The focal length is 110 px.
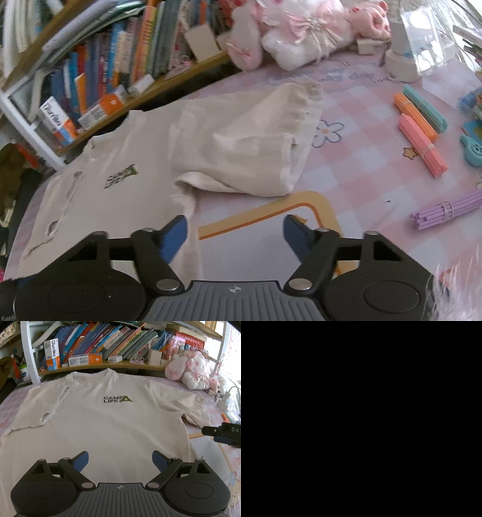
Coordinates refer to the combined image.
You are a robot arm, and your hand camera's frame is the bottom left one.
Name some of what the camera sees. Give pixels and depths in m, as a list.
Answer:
- low bookshelf (105,365): 0.419 m
- cream T-shirt (105,420): 0.249 m

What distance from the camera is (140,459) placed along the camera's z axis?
19.0 centimetres

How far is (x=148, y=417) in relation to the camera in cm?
26.2

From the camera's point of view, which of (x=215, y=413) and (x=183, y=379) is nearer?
(x=215, y=413)

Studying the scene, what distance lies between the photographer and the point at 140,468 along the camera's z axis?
179mm

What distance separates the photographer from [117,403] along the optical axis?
0.960 ft

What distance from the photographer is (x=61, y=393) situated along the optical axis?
299 mm

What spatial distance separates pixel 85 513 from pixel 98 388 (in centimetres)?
34.4

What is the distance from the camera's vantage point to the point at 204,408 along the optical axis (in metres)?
0.316

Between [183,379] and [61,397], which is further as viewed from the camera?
[183,379]

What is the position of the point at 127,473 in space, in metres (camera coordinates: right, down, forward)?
(0.010, 0.079, 0.172)

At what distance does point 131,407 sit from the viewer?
0.285 m

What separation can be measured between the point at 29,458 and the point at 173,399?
0.421 meters

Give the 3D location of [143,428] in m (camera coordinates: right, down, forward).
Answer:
(0.048, 0.007, 0.238)

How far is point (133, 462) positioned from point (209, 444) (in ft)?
0.671

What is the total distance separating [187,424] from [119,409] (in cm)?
18.3

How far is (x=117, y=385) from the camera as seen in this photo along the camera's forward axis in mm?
357

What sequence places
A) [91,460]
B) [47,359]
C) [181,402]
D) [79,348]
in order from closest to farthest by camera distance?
[91,460] → [181,402] → [47,359] → [79,348]
